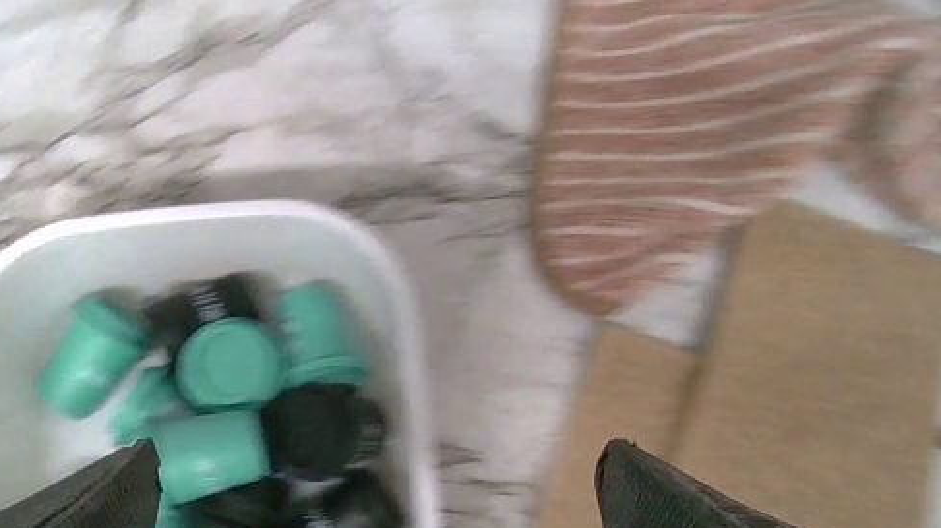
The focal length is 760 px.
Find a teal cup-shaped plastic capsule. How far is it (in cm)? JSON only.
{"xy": [103, 341], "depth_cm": 29.3}
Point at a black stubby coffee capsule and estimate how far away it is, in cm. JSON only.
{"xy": [339, 525], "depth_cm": 28.1}
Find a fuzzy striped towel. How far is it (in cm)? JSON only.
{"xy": [719, 60], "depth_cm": 30.7}
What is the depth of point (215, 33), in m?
0.356
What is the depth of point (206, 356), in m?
0.280
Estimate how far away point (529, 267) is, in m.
0.332
